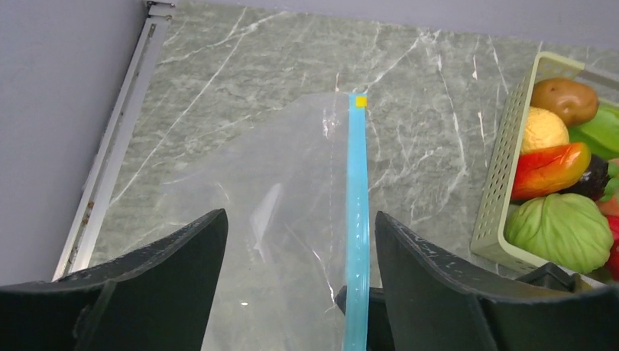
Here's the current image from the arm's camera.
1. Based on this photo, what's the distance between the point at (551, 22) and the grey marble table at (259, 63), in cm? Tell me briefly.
From the point at (551, 22) to the grey marble table at (259, 63) it is 48 centimeters.
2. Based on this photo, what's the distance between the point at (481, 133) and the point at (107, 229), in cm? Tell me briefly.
From the point at (481, 133) to the point at (107, 229) it is 53 centimeters.
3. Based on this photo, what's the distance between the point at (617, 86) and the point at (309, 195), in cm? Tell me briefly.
From the point at (617, 86) to the point at (309, 195) it is 44 centimeters.
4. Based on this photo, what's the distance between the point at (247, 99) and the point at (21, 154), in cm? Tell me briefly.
From the point at (247, 99) to the point at (21, 154) it is 27 centimeters.
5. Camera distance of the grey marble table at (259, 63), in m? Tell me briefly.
In camera coordinates, the grey marble table at (259, 63) has a depth of 0.52 meters.
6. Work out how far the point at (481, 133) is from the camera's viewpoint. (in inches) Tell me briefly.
Measured from the camera, the point at (481, 133) is 19 inches away.
